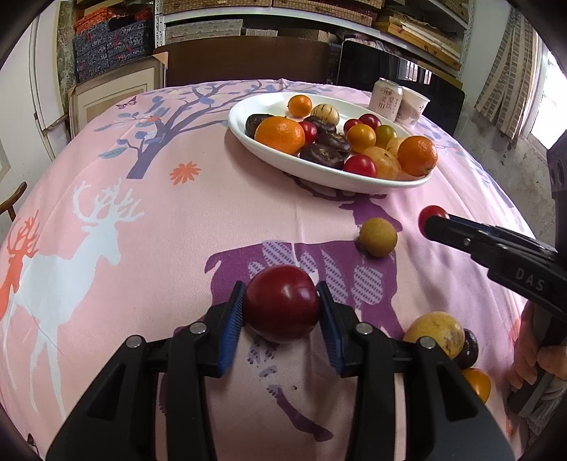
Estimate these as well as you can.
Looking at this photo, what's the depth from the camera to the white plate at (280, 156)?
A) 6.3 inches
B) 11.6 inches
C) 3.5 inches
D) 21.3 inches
A)
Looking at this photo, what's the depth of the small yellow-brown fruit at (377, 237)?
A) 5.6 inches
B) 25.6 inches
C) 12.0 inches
A)
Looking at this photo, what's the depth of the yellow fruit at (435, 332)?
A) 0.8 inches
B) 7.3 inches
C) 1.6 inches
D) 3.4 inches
D)
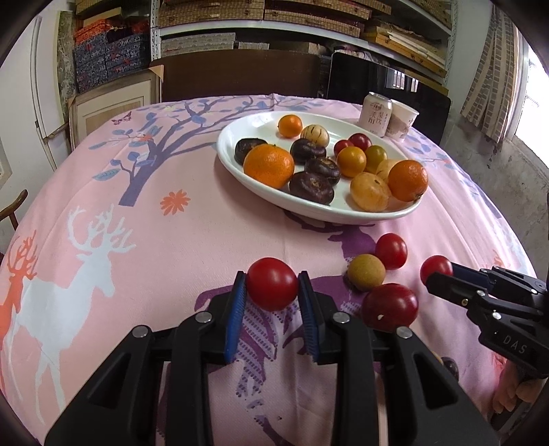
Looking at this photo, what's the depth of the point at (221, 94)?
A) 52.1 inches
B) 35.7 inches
B)
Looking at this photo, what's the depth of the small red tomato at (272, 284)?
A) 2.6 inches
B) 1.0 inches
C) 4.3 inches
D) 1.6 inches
C)
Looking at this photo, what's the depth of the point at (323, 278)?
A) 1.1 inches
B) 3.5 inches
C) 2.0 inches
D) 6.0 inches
D)
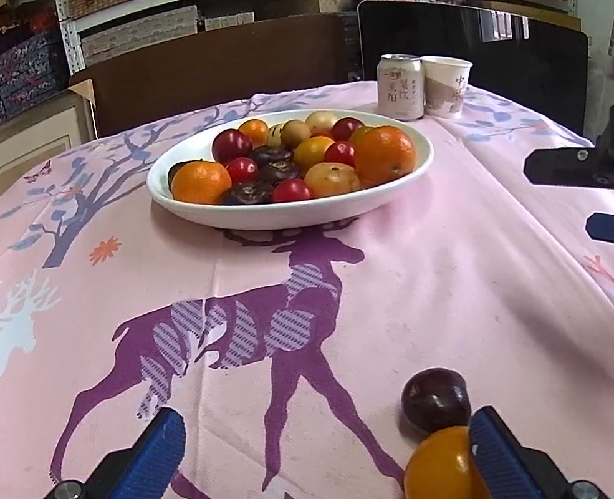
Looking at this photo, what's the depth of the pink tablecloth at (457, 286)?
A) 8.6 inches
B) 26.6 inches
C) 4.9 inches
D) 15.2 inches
A)
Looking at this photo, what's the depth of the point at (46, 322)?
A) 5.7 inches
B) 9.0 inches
B)
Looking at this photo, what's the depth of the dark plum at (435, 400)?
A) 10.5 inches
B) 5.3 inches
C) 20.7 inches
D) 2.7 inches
B)
